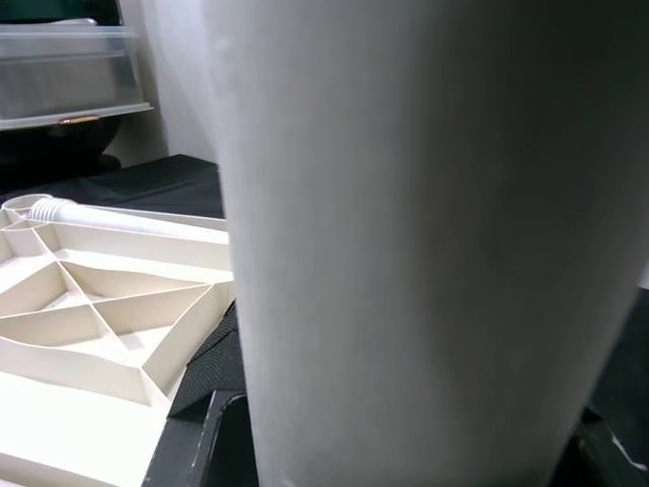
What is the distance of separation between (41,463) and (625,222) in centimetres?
27.2

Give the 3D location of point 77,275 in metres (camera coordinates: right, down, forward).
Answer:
(-0.230, 0.034, 0.380)

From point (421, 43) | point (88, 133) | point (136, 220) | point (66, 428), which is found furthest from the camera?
point (88, 133)

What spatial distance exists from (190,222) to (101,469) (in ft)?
0.94

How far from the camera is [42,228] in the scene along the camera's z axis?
0.45m

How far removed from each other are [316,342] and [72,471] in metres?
0.22

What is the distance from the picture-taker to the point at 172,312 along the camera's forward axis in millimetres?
334

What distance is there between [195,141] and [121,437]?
69.2cm

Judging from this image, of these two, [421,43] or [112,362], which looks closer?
[421,43]

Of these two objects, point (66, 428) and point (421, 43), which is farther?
point (66, 428)

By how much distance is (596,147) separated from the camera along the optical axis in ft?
0.13

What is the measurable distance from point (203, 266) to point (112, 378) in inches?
6.16

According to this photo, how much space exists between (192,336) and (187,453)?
0.853 ft

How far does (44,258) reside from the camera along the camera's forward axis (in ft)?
1.38

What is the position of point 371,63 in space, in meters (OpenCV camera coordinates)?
(0.004, -0.017, 0.040)

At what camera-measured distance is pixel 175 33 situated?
0.75 metres

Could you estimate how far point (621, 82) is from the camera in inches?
1.54

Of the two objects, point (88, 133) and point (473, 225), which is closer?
point (473, 225)

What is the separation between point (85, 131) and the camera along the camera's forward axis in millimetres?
773

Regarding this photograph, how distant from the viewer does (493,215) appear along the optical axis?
0.04 m

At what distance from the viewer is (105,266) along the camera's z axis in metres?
0.41

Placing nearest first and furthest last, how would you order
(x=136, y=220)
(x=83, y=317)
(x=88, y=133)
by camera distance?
(x=83, y=317) < (x=136, y=220) < (x=88, y=133)

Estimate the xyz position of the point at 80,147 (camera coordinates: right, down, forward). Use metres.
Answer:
(-0.480, -0.178, 0.802)
